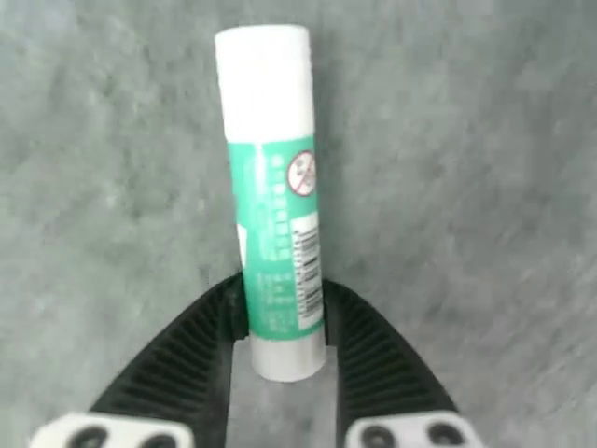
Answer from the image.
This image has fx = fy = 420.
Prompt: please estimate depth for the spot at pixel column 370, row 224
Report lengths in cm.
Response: 11.7 cm

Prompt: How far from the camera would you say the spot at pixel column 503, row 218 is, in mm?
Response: 120 mm

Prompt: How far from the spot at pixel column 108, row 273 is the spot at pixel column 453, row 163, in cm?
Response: 9.7 cm

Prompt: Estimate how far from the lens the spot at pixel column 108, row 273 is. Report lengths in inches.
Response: 4.4 in

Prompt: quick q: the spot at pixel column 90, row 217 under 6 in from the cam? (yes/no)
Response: yes

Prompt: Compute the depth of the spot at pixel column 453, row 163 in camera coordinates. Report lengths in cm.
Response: 11.4 cm

